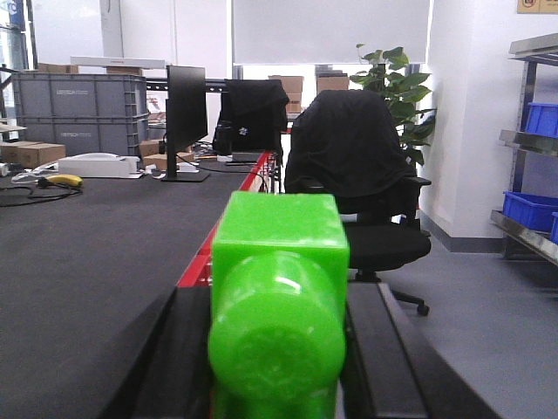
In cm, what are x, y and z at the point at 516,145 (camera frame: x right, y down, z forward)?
(142.8, -25.6, 249.8)

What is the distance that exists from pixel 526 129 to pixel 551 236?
60.0cm

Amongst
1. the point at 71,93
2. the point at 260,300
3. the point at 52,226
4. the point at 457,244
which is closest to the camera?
the point at 260,300

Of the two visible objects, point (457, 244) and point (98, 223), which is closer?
point (98, 223)

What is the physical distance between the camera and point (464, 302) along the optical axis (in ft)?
7.485

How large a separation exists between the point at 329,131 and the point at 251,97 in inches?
19.77

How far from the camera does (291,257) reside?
0.090 m

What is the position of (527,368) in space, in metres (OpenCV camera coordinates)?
(1.044, 0.722, 1.747)

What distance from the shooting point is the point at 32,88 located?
2092 mm

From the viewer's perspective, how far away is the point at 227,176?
180.2 cm

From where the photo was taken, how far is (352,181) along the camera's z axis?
7.215 feet

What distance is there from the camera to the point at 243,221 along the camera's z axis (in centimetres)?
10.3

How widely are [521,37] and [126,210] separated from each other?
254.2cm

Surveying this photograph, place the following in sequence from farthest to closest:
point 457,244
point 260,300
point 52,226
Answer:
point 457,244, point 52,226, point 260,300

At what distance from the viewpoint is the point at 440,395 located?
73 mm

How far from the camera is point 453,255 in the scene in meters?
2.896

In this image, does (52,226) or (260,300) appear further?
(52,226)

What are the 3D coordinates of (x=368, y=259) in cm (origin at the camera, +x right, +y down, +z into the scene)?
(42.3, 29.5, 182.5)

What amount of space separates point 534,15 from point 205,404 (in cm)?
313.8

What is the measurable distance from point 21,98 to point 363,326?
238.1 centimetres

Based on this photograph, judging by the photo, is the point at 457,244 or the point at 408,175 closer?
the point at 408,175

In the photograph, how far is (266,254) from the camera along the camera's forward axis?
0.297 ft

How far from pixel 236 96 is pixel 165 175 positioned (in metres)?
0.780
